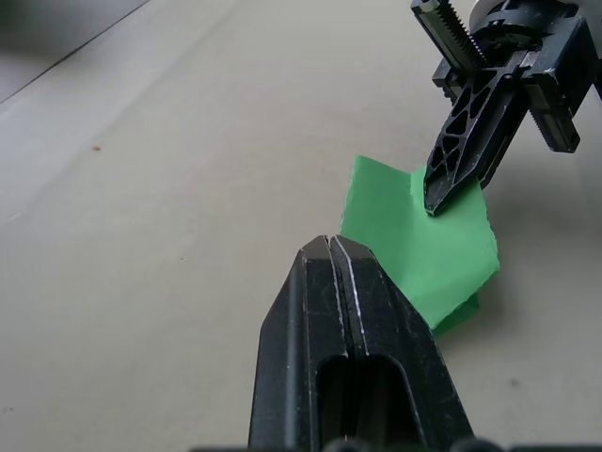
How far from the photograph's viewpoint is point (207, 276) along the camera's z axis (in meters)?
0.152

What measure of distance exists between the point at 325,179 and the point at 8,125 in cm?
16.2

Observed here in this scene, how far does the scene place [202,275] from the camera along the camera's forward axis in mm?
152

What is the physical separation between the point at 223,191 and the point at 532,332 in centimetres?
15.7

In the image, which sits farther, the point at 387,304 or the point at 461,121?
the point at 461,121

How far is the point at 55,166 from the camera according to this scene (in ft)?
0.566

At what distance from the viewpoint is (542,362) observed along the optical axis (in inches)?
6.22

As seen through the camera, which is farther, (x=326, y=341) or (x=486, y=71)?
(x=486, y=71)

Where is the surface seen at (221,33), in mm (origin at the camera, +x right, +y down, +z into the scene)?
(-57, -135, 260)

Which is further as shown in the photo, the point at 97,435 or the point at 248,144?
the point at 248,144

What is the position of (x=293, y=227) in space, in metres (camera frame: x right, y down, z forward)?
(-0.004, 0.001, 0.174)

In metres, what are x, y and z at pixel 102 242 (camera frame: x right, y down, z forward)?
(-0.083, 0.007, 0.152)

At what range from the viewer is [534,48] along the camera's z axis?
17.0 cm

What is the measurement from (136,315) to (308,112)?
15.1 cm

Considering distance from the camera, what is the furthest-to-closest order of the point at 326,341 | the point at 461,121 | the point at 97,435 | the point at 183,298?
the point at 461,121 → the point at 183,298 → the point at 97,435 → the point at 326,341

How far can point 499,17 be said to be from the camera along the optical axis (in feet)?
0.576

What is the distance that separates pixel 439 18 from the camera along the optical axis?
0.163m

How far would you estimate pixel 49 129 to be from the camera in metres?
0.186

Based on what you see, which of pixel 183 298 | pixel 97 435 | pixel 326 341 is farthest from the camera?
pixel 183 298

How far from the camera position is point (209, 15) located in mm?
270

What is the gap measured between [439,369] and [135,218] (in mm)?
142

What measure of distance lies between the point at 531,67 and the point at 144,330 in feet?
0.642

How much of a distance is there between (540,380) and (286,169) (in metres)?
0.149
